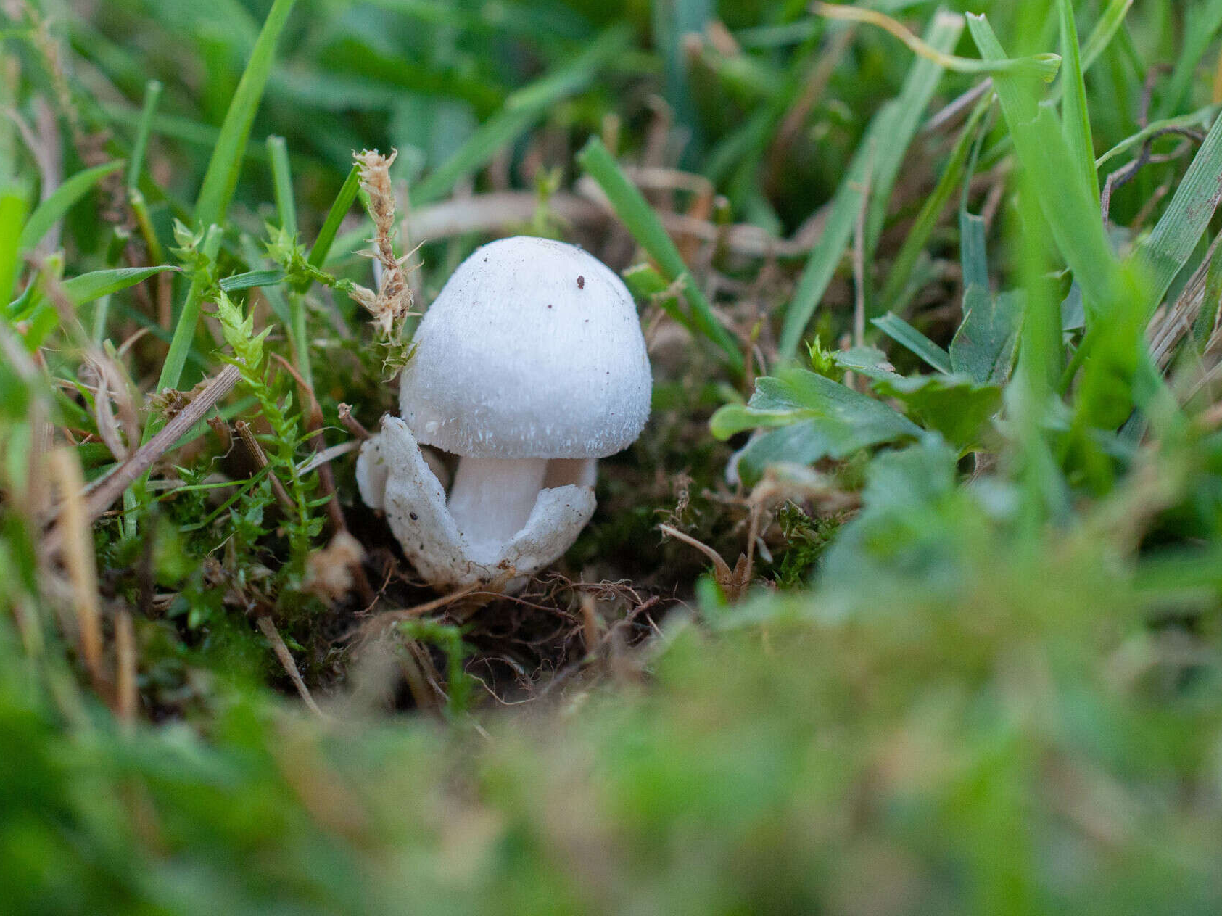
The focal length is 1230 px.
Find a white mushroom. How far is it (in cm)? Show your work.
Pixel: (510, 410)
Edge pixels: (436, 579), (581, 249)
Span in pixels = sqrt((581 - 436)^2 + (579 - 249)^2) = 360 px
True span: about 3.9 cm
Distance = focal length * true span / span in pixels = 1230 * 3.9 / 360 = 13.3 cm
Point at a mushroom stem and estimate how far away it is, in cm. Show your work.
Pixel: (494, 496)
Edge pixels: (456, 526), (542, 459)
Span in pixels = sqrt((542 - 456)^2 + (526 - 459)^2) = 109 px
True span: about 1.3 cm
Distance = focal length * true span / span in pixels = 1230 * 1.3 / 109 = 14.7 cm
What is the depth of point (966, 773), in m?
0.079
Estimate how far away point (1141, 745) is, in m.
0.083
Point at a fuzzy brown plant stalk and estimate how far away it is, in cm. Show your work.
Pixel: (384, 246)
Edge pixels: (375, 150), (392, 337)
Span in pixels = sqrt((392 - 375)^2 + (337 - 150)^2) = 188 px
True span: about 2.1 cm
Distance = focal length * true span / span in pixels = 1230 * 2.1 / 188 = 13.7 cm
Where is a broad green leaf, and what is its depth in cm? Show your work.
Pixel: (810, 420)
Edge pixels: (711, 420), (922, 431)
Span in pixels = sqrt((922 - 711)^2 + (431 - 420)^2) = 211 px
True span: about 2.0 cm
Distance = focal length * true span / span in pixels = 1230 * 2.0 / 211 = 11.7 cm
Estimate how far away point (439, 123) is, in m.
0.192
